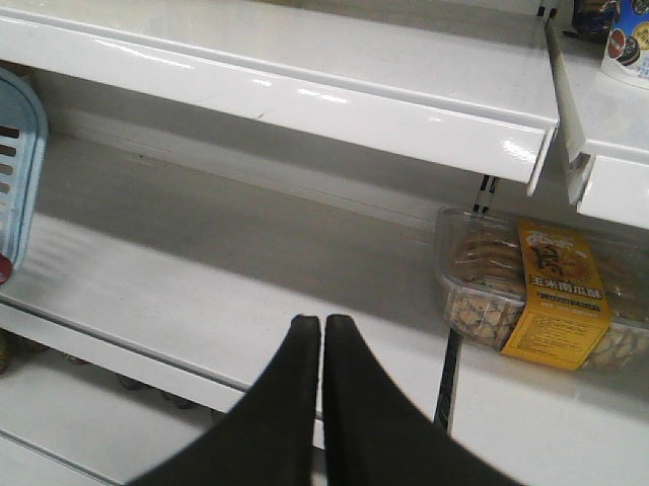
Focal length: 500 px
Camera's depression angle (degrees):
36 deg
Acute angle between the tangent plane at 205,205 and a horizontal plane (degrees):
0 deg
